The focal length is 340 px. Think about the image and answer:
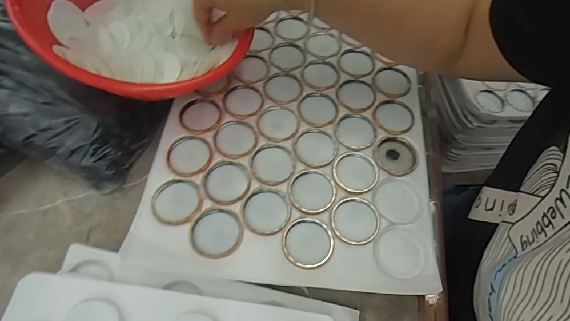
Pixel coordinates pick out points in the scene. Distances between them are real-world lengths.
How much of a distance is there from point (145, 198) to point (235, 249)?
11.1 cm

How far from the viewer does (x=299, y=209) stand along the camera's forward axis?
1.176 ft

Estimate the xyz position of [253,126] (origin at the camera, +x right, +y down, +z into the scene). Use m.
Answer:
(-0.038, -0.040, 0.409)

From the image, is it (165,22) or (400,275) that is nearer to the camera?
(400,275)

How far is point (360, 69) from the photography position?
0.46m

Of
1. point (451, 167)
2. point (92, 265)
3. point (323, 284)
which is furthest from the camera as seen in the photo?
point (451, 167)

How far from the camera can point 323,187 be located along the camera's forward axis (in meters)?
0.37

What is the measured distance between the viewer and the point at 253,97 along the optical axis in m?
0.43

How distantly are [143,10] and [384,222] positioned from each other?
37.8 centimetres

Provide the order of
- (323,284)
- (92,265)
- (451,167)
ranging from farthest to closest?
(451,167) → (92,265) → (323,284)

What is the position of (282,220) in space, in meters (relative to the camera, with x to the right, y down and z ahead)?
(-0.002, 0.063, 0.354)

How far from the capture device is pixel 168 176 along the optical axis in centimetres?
37.2

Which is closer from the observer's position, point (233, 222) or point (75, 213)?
point (233, 222)

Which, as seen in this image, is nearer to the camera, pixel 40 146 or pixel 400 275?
pixel 400 275

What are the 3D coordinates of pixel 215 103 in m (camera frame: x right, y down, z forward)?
(-0.088, -0.072, 0.431)

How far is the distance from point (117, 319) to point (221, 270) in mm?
100

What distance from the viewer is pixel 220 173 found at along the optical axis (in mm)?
377

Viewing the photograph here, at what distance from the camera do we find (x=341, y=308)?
1.110 feet

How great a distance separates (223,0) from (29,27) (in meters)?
0.18

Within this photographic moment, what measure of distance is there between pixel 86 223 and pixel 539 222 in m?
0.43

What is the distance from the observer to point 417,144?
39.7cm

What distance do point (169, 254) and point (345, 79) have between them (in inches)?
11.80

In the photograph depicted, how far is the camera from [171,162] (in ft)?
1.26
